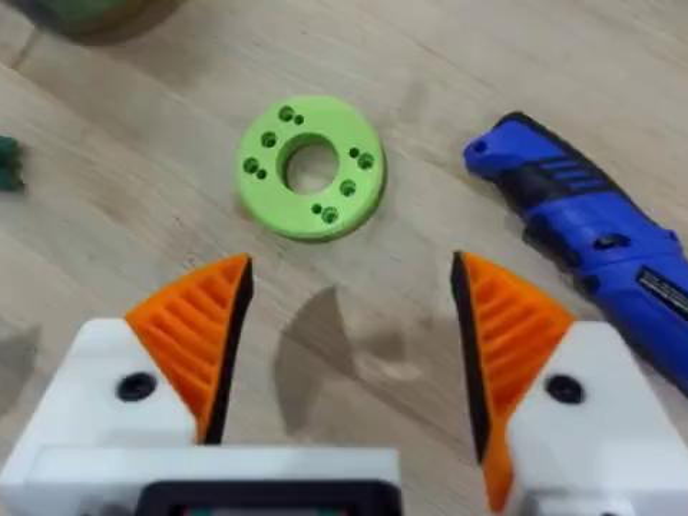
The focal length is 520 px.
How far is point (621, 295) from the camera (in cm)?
26.6
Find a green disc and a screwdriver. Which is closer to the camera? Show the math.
Green disc: pixel (310, 164), depth ≈ 33.1 cm
Screwdriver: pixel (627, 280), depth ≈ 26.4 cm
Comparison: 26.4 < 33.1
Answer: screwdriver
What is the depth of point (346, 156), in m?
0.310
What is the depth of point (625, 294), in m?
0.264
